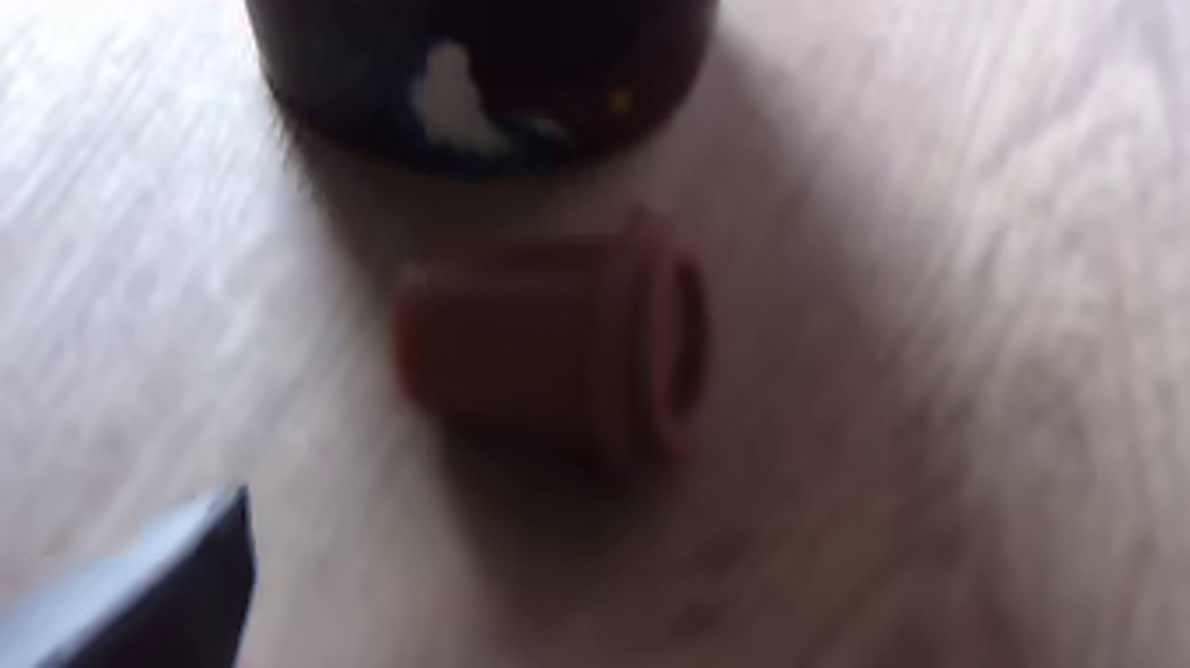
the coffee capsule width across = 36 mm.
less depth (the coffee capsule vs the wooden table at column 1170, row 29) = The coffee capsule.
